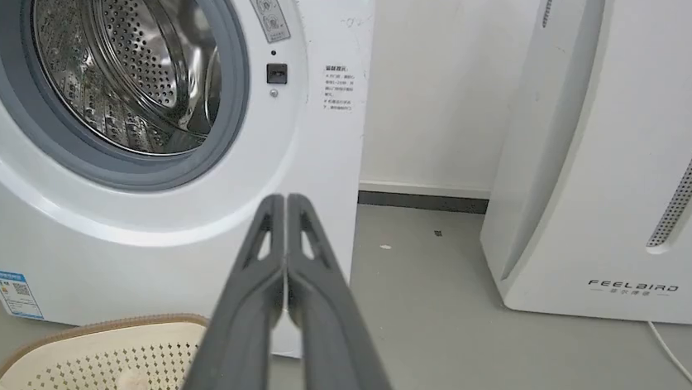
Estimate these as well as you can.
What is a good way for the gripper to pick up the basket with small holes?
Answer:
Pinch it by the rim.
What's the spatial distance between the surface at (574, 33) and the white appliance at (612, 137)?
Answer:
Roughly 5.9 inches
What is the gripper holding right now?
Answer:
Nothing, its fingers are empty.
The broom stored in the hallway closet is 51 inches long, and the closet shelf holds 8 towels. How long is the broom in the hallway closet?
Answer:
The broom is 51 inches long.
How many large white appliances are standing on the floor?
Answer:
There are two large white appliances.
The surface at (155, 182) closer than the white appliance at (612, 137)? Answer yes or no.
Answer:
Yes
